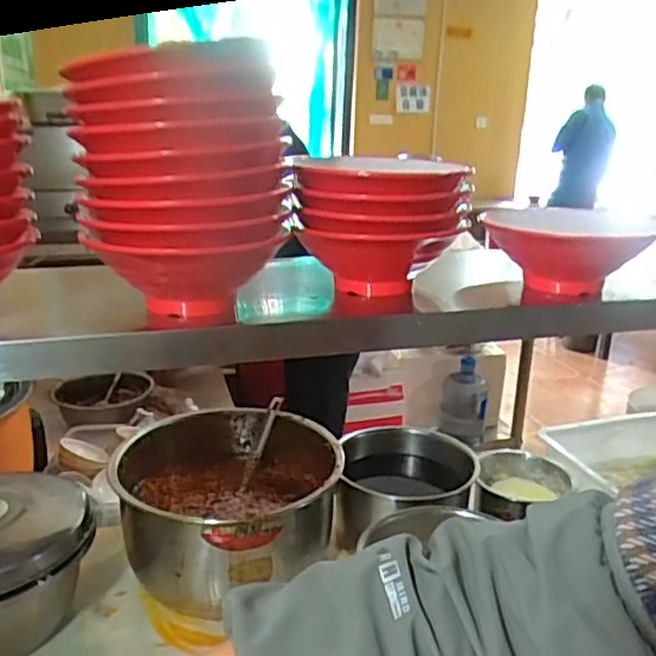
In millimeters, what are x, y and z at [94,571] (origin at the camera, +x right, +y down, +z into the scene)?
(-305, 317, 895)

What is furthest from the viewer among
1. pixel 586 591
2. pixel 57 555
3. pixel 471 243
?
pixel 471 243

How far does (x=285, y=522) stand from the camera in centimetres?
76.8

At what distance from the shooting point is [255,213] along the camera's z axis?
0.624 metres

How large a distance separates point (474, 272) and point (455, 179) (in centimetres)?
14.4

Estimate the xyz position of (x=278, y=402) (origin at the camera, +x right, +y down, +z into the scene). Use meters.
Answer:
(-0.073, 0.109, 1.016)

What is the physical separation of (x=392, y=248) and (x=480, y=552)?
39.2cm

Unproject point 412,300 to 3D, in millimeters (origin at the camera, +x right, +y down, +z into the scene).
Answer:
(95, -31, 769)

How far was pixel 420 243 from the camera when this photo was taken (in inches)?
27.12

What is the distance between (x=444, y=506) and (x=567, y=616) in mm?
560

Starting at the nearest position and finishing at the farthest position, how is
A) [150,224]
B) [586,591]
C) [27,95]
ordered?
[586,591], [150,224], [27,95]

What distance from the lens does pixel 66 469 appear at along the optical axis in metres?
1.180

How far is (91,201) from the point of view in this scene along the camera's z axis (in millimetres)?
604

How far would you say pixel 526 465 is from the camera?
102.4 cm

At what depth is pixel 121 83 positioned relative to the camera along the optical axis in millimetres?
557

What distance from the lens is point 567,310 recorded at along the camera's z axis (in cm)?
73.4

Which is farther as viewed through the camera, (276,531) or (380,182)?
(276,531)

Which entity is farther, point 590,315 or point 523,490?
point 523,490

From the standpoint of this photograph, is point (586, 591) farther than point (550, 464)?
No

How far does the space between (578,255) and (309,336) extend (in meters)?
0.342

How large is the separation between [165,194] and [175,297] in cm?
12.6

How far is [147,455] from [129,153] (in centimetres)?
48.9

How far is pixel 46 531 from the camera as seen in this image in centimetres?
76.1
